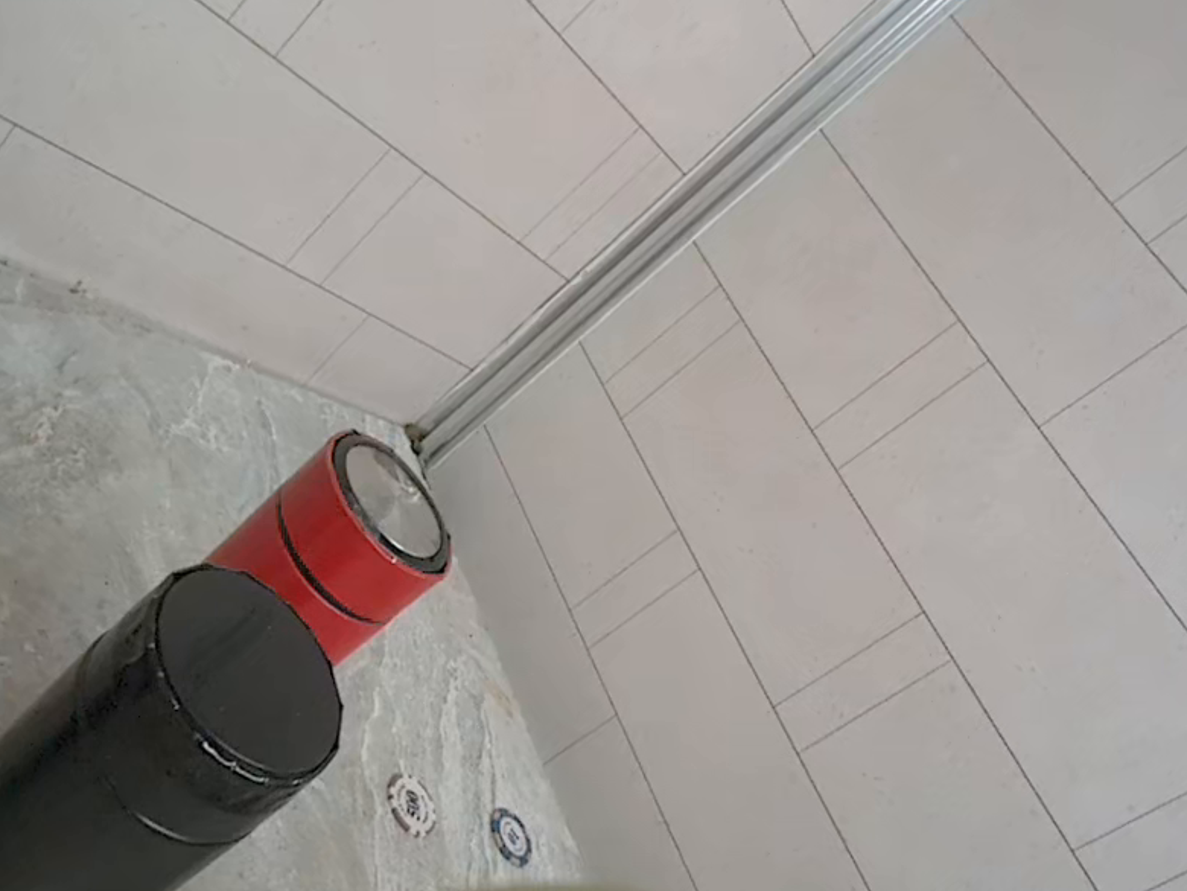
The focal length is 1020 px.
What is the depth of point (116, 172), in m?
0.64
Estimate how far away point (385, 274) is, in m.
0.81
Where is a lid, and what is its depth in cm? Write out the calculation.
Pixel: (250, 673)
Endpoints: (175, 577), (319, 768)
Apparent size = √((319 - 175)² + (768 - 577)²) = 239 px
True size ≈ 5.9 cm
Depth = focal length × true size / apparent size = 1020 × 5.9 / 239 = 25.2 cm
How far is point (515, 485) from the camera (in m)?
0.94
